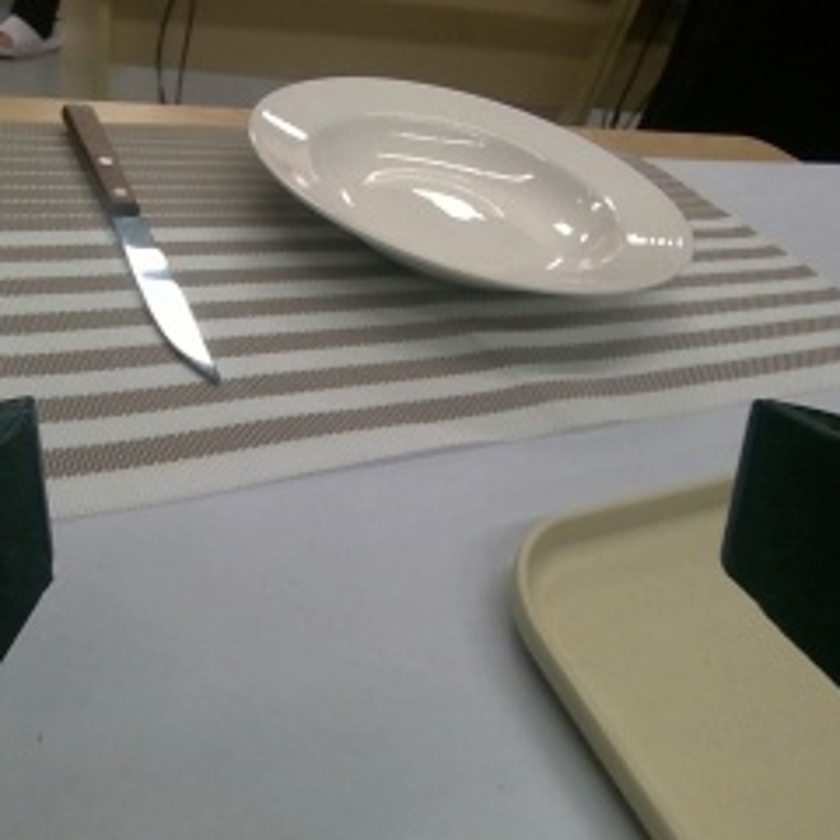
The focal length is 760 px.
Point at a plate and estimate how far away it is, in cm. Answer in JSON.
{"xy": [460, 183], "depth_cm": 40.1}
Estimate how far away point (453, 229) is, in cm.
36.5
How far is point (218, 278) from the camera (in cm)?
30.7
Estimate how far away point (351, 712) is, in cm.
17.8
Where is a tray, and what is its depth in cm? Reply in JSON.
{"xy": [743, 754], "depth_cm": 18.9}
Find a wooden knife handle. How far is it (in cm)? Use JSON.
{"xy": [89, 134], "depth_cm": 36.0}
